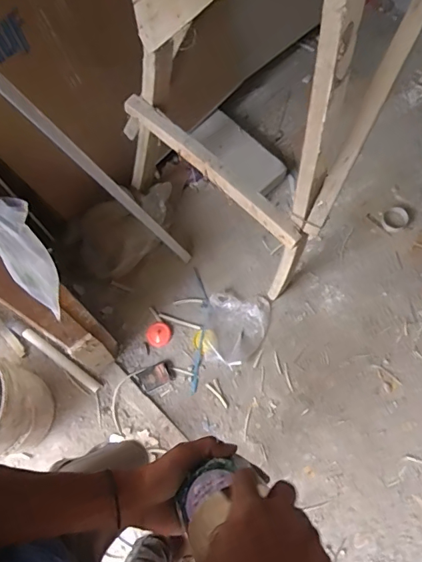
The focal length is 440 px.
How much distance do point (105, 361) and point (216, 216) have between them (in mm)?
673

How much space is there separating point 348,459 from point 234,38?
4.082 feet

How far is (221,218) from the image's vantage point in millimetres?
1679

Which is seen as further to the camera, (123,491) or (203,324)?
(203,324)

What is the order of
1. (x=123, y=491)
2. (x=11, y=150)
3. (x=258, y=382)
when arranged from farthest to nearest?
(x=258, y=382), (x=11, y=150), (x=123, y=491)

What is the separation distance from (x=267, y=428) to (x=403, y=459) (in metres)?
0.441

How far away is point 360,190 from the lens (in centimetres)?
166.0

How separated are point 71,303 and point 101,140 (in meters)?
0.536

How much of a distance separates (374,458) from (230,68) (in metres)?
1.242

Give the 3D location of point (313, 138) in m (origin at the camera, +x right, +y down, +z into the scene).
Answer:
(0.196, -0.266, 0.861)

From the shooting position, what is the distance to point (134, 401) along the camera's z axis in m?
1.423

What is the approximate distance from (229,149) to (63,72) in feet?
2.252

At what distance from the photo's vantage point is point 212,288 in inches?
62.88

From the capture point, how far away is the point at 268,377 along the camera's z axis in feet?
4.679

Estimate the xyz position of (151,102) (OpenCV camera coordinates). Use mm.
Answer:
(-145, -439, 1162)

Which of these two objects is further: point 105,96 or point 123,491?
point 105,96

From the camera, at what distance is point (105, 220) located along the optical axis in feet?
4.921

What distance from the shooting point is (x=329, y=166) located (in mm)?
988

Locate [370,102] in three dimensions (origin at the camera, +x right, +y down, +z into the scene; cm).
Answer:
(32.3, -35.6, 92.0)

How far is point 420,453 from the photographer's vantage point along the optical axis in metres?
1.322

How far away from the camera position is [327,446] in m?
1.348

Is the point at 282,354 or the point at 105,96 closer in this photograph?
the point at 105,96

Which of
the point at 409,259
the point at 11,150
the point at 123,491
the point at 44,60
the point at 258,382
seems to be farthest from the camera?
the point at 409,259
